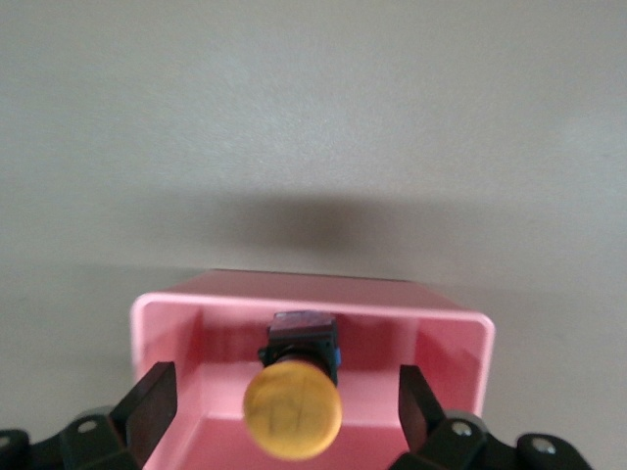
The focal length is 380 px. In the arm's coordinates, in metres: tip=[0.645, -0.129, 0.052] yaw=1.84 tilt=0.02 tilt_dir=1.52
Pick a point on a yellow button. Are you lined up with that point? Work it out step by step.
Yellow button: pixel (292, 412)
Spot straight below the gripper: (290, 374)
Gap right in the image ≈ 0.002 m
Gap up in the image ≈ -0.001 m
Image right, in the arm's axes = (cos(yaw), sin(yaw)) = (cos(1.84), sin(1.84)) = (-0.266, 0.964)
Image up, in the arm's axes = (-sin(yaw), cos(yaw)) = (-0.964, -0.266)
Move = gap right · image right + gap up · image up = 0.002 · (-0.266, 0.964) + (-0.001) · (-0.964, -0.266) = (0.000, 0.002) m
Goal = tip + move = (0.645, -0.129) + (0.000, 0.002) = (0.645, -0.127) m
Distance to move = √(0.000² + 0.002²) = 0.002 m
Lined up (within 0.02 m)? 0.002 < 0.02, so yes
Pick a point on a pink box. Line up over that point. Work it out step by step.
Pink box: pixel (313, 299)
Spot straight below the gripper: (290, 374)
Gap right in the image ≈ 0.011 m
Gap up in the image ≈ 0.031 m
Image right, in the arm's axes = (cos(yaw), sin(yaw)) = (cos(1.84), sin(1.84)) = (-0.266, 0.964)
Image up, in the arm's axes = (-sin(yaw), cos(yaw)) = (-0.964, -0.266)
Move = gap right · image right + gap up · image up = 0.011 · (-0.266, 0.964) + 0.031 · (-0.964, -0.266) = (-0.033, 0.002) m
Goal = tip + move = (0.645, -0.129) + (-0.033, 0.002) = (0.612, -0.127) m
Distance to move = √((-0.033)² + 0.002²) = 0.033 m
Lined up before the move (within 0.02 m)? 0.033 ≥ 0.02, so no
